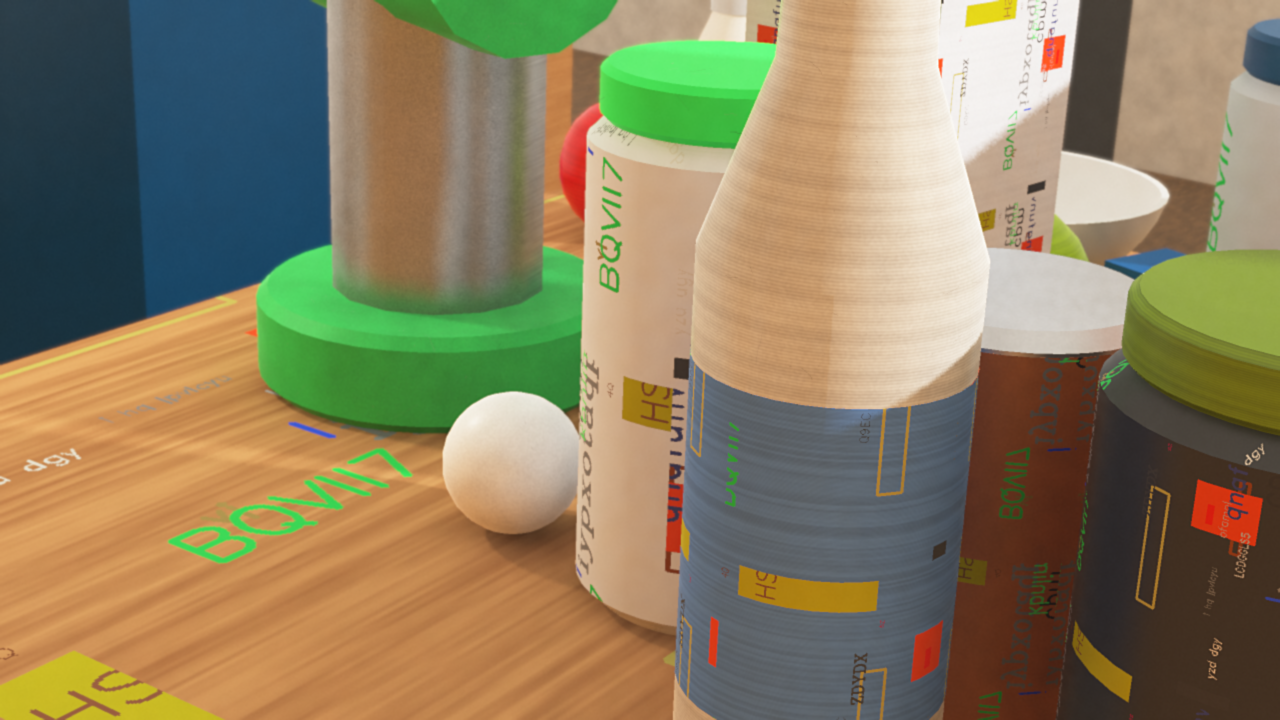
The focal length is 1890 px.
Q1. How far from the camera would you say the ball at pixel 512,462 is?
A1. 55.1 centimeters

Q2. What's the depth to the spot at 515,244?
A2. 66.4 centimeters

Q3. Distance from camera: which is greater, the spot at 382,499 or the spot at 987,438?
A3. the spot at 382,499

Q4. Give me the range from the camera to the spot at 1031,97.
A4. 56.7 centimeters

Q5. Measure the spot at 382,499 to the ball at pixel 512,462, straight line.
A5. 6.4 centimeters

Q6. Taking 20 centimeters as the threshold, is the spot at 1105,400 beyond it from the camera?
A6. yes

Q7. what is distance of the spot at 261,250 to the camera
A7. 230.9 centimeters

